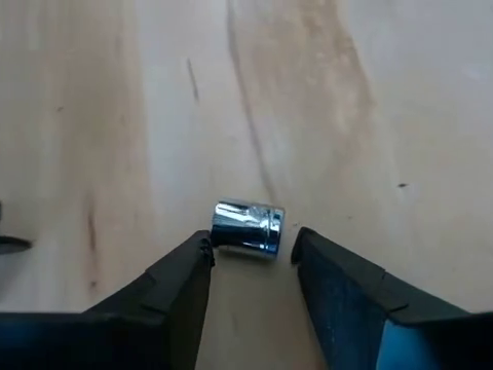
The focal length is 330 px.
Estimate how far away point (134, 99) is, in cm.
13.2
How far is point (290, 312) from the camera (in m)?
0.10
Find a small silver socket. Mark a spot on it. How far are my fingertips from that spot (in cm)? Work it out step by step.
Where the fingertips would meet: at (259, 246), depth ~ 11.0 cm
Small silver socket: at (248, 226), depth ~ 10.0 cm
Forward = object depth - fingertip depth = 10.0 - 11.0 = -1.0 cm
Right of the fingertips ~ -0.4 cm
Down from the fingertips ~ -0.7 cm
Total distance = sqrt(forward**2 + right**2 + down**2) = sqrt((-1.0)**2 + (-0.4)**2 + (-0.7)**2) = 1.3 cm
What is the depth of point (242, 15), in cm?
13.8
